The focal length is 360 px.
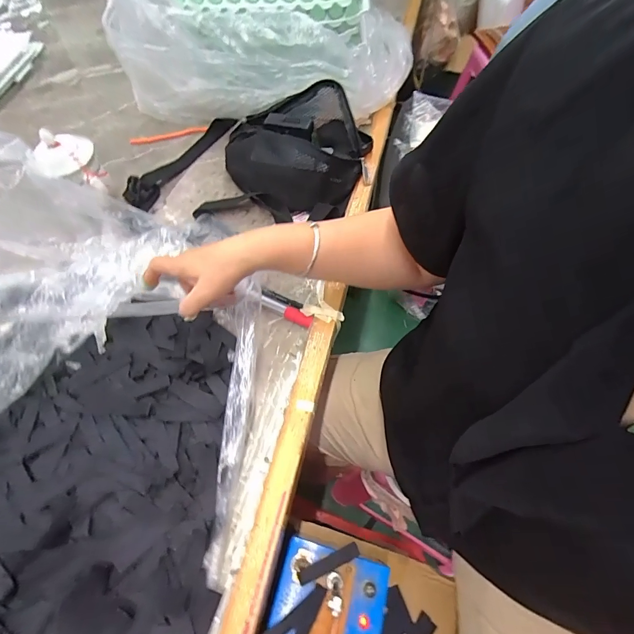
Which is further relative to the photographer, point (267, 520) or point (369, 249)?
point (369, 249)

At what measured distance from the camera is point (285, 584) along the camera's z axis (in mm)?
389

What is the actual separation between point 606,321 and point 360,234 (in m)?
0.265

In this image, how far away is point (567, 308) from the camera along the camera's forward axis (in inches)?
7.27

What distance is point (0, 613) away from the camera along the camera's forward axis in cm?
31.4

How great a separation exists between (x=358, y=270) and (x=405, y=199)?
0.108 m

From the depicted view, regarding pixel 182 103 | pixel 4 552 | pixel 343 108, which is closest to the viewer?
pixel 4 552

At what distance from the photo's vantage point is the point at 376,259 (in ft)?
1.343

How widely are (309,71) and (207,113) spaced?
0.214 m

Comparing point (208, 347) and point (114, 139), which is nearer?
point (208, 347)

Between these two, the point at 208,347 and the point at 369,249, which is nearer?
the point at 369,249

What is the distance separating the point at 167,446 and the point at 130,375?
0.340 feet

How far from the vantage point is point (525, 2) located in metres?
1.642

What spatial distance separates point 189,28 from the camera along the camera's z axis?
0.541 m

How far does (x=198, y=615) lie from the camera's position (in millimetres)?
327

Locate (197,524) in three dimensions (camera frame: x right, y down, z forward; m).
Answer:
(-0.119, 0.207, 0.358)

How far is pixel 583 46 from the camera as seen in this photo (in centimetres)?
16.5

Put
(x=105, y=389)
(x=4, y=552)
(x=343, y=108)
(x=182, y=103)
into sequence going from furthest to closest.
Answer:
(x=182, y=103) → (x=343, y=108) → (x=105, y=389) → (x=4, y=552)

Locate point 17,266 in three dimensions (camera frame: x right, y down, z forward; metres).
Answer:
(-0.417, -0.071, 0.501)

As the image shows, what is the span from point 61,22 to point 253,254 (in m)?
1.185

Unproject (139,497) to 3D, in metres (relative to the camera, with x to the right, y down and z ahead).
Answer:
(-0.179, 0.181, 0.362)

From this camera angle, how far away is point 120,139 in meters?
0.659

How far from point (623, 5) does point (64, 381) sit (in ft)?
1.831
